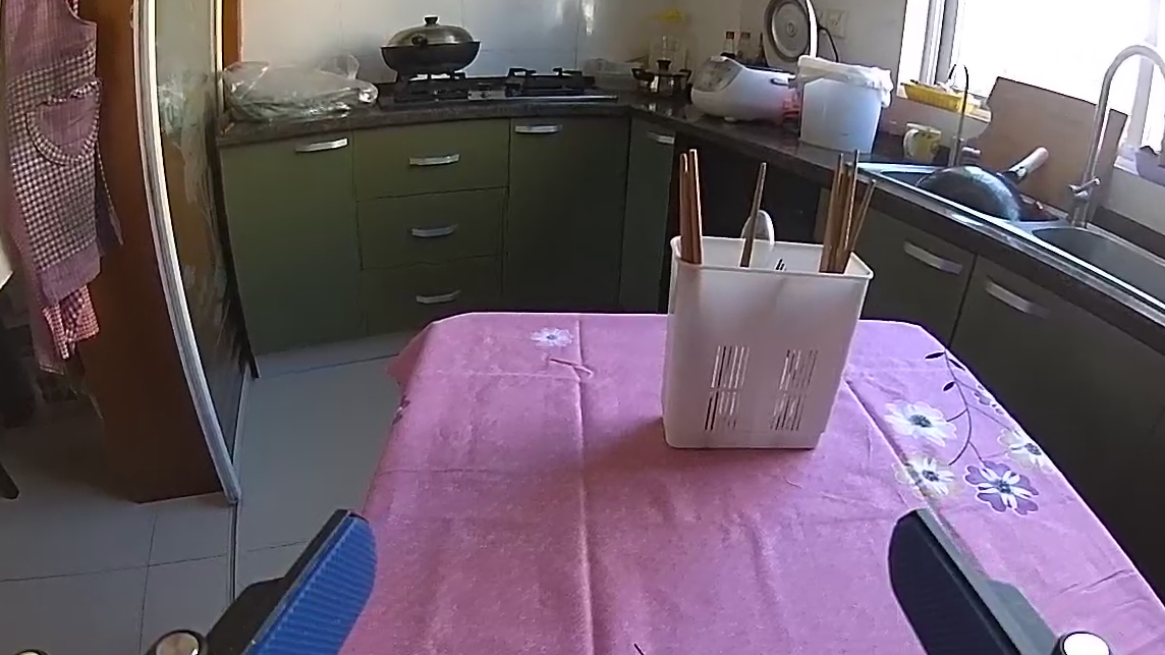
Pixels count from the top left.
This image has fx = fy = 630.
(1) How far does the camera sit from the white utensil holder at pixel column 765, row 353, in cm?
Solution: Around 45.3 cm.
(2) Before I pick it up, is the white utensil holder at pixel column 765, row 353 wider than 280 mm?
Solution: No
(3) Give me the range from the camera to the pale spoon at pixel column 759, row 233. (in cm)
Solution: 47.2 cm.
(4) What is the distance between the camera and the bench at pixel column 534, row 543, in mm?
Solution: 393 mm.
